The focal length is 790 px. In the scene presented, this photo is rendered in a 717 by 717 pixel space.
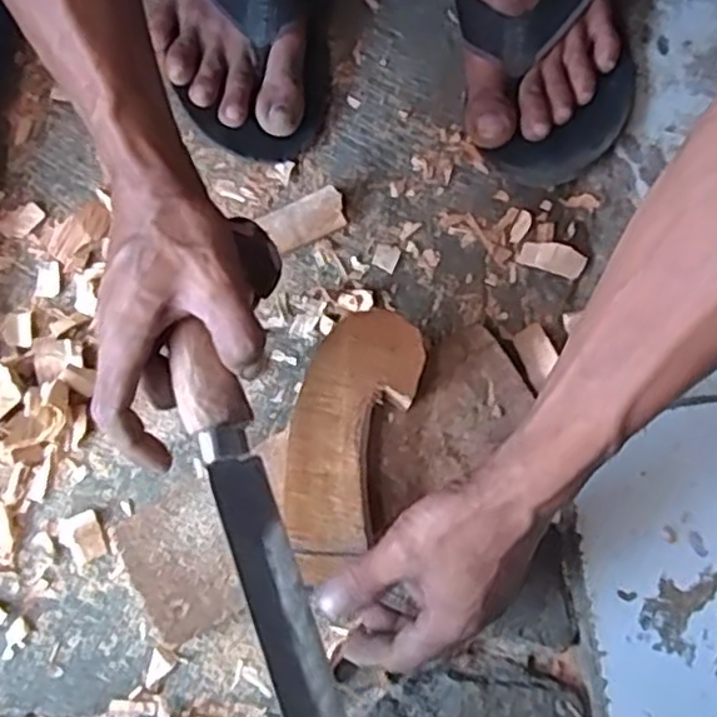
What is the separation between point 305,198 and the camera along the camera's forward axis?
0.54 meters

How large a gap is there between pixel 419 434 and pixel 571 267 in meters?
0.16

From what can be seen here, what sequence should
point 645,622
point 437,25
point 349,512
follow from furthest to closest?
point 437,25 → point 645,622 → point 349,512

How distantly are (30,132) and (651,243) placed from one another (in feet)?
1.36

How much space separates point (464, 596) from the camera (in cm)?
39.9

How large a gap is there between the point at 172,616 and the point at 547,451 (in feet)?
0.81

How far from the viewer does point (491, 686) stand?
522 mm

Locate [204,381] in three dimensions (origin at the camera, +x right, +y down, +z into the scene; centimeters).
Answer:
(-7.9, 1.0, 39.2)

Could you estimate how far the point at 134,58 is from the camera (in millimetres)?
369

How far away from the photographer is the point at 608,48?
545 mm

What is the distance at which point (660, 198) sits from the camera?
14.55 inches

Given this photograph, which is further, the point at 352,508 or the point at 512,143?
the point at 512,143

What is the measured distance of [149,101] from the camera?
374 millimetres

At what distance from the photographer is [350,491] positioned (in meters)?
0.47

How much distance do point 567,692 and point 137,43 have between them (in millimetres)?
464

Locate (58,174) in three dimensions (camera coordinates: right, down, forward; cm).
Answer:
(-21.3, -13.1, 53.4)

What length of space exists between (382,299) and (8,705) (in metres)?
0.35

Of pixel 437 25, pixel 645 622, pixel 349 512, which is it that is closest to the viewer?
pixel 349 512

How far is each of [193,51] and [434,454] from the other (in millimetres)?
313

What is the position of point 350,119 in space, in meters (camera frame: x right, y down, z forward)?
(-0.008, -0.173, 0.561)

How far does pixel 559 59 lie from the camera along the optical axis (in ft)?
1.77

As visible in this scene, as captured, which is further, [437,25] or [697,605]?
[437,25]

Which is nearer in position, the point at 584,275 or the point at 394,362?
the point at 394,362
